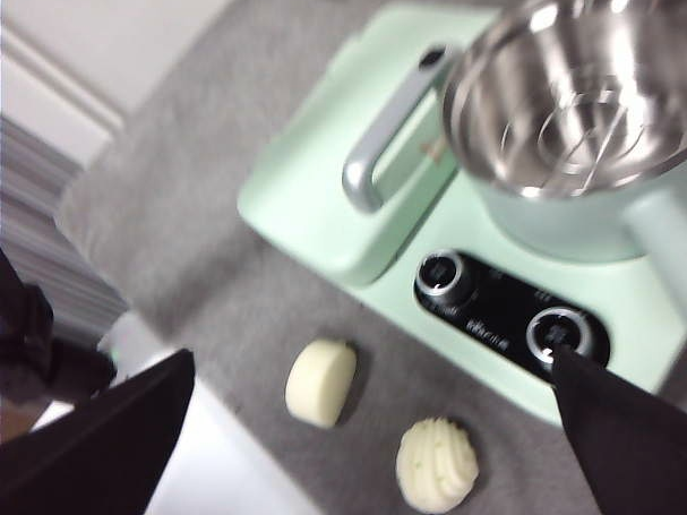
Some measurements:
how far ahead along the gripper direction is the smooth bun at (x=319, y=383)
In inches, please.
8.5 in.

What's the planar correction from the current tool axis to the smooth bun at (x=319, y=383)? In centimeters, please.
3.9 cm to the left and 16.6 cm down.

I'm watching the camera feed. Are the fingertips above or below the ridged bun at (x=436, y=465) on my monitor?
Above.

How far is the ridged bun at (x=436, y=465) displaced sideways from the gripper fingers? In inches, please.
1.6 in to the right.

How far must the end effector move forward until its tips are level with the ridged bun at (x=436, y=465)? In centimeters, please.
15.1 cm.

